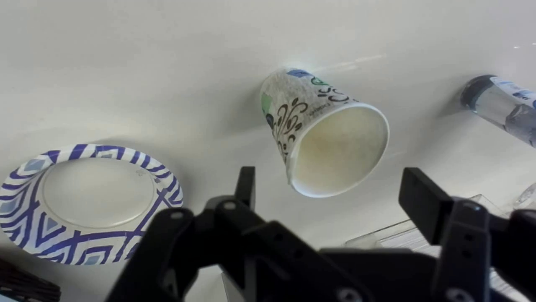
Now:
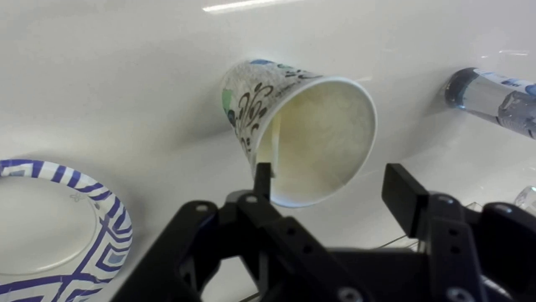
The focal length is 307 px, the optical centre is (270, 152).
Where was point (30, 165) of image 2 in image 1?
[116, 150]
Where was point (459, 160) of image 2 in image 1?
[469, 156]
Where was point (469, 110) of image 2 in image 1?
[481, 115]
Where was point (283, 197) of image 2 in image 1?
[307, 189]
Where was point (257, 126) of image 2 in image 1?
[293, 136]
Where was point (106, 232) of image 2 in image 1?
[162, 201]
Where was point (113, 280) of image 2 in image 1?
hidden
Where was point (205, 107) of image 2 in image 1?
[246, 105]
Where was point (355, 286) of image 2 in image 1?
on the gripper
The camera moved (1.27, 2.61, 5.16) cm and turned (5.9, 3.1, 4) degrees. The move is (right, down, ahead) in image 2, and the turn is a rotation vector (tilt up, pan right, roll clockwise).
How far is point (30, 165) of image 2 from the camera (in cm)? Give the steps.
Same point in image 1: (116, 150)
Lens distortion: small
Corrected for the turn = (116, 150) rotated by (-5.9, -3.1, -4) degrees = (95, 194)
Disparity in x = 95 − 30 = 65 px
Pixels from centre = 95 − 270 = -175 px
Depth = (focal length × move right − pixels from centre × move ahead) / disparity = (307 × 1.27 − (-175) × 5.16) / 65 = (389.89 − (-903)) / 65 = 1292.89 / 65 = 19.9 cm
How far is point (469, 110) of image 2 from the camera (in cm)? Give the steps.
Same point in image 1: (481, 115)
Lens distortion: small
Corrected for the turn = (481, 115) rotated by (-5.9, -3.1, -4) degrees = (454, 134)
Disparity in y = 134 − 110 = 24 px
Pixels from centre = 134 − 152 = -18 px
Depth = (focal length × move down − pixels from centre × move ahead) / disparity = (307 × 2.61 − (-18) × 5.16) / 24 = (801.27 − (-92.88)) / 24 = 894.15 / 24 = 37.3 cm
